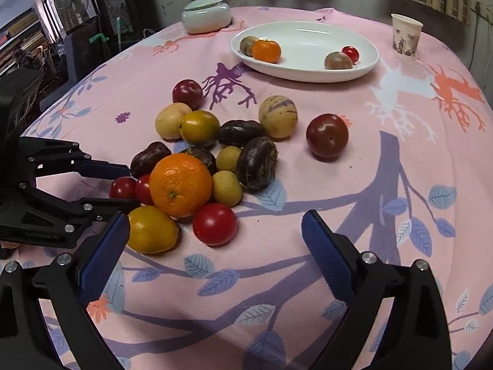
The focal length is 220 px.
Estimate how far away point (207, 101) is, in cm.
28.2
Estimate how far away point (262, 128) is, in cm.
19.0
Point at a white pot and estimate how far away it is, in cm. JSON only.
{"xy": [205, 15], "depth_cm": 47.4}
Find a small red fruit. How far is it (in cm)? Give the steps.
Position in the image: (215, 224)
Opposite edges: (192, 225), (237, 223)
Size in the image = √((237 − 192)² + (225 − 223)²) = 45 px
Real size ≈ 3.0 cm
Distance from the camera = focal length × real size ÷ size in the image = 220 × 3.0 ÷ 45 = 14.7 cm
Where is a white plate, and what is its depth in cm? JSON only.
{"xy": [307, 43], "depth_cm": 35.6}
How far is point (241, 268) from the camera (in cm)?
13.6
